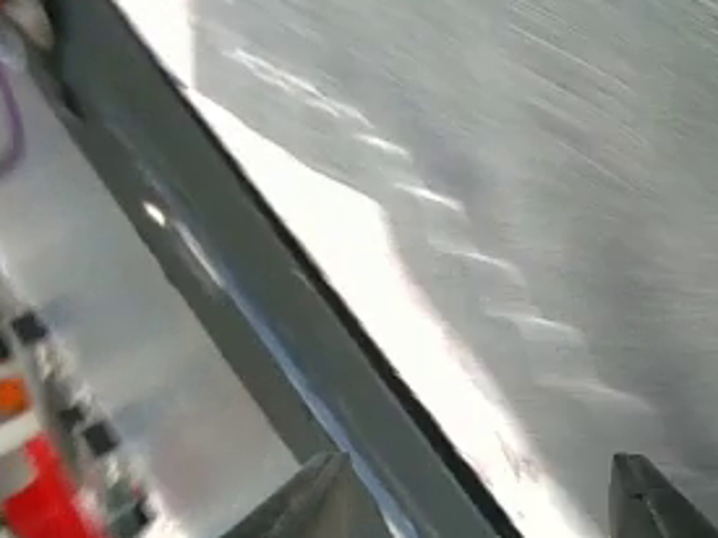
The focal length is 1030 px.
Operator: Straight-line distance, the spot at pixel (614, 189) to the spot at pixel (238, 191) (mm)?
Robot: 206
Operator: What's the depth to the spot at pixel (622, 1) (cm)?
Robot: 16.9
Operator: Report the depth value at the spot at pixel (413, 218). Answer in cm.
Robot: 26.1
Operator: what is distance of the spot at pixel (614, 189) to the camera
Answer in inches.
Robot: 7.6
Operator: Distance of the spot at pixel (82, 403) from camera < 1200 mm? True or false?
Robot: true
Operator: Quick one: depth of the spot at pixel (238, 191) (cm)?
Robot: 37.7
